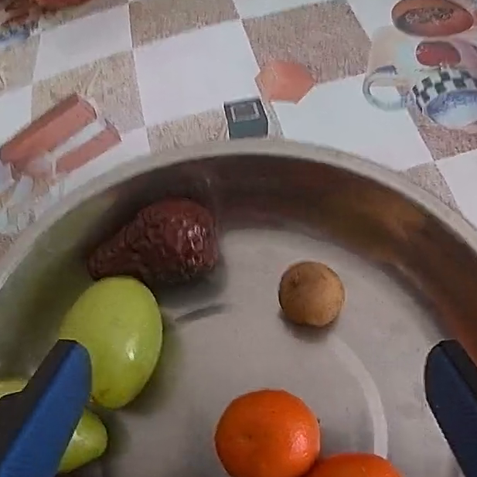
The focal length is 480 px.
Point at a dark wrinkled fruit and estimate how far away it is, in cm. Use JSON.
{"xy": [158, 242], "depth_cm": 17.3}
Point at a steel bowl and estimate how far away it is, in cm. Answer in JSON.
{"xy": [399, 267], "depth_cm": 18.1}
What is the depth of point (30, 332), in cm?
17.7
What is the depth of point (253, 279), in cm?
19.2
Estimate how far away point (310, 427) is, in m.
0.14
